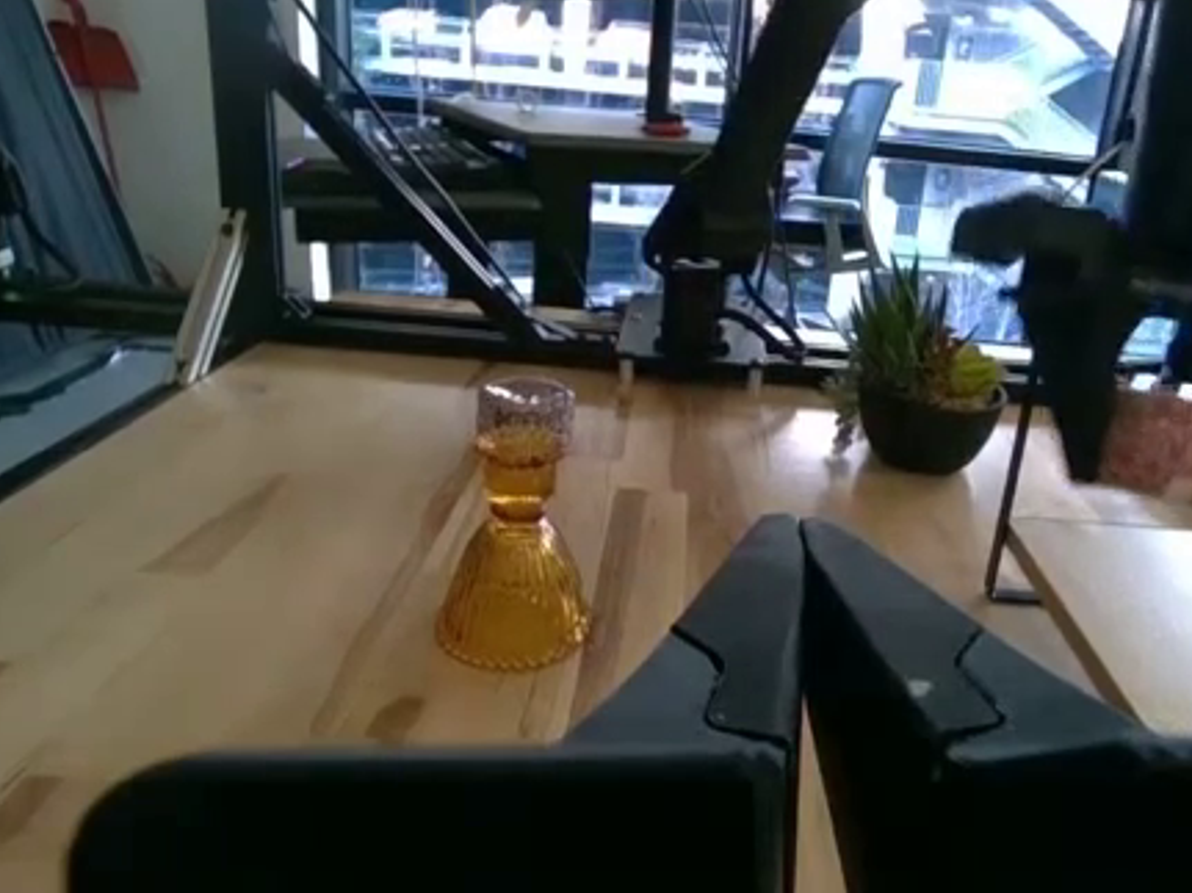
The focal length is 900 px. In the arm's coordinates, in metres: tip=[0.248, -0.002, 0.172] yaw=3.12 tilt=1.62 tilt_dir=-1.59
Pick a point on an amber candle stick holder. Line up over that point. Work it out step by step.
Amber candle stick holder: pixel (515, 620)
Where the gripper would land: below the image
Error right in the image ≈ -0.085 m
Error up in the image ≈ 0.238 m
Image right, in the arm's axes = (cos(yaw), sin(yaw)) = (cos(3.12), sin(3.12)) = (-1.000, 0.022)
Image up, in the arm's axes = (-sin(yaw), cos(yaw)) = (-0.022, -1.000)
Move = error right * image right + error up * image up = -0.085 * (-1.000, 0.022) + 0.238 * (-0.022, -1.000) = (0.080, -0.240) m
Target = tip + move = (0.248, -0.002) + (0.080, -0.240) = (0.328, -0.242) m
Distance to move = sqrt(0.080^2 + (-0.240)^2) = 0.253 m
Lined up before the move (within 0.02 m)? 0.253 >= 0.02, so no
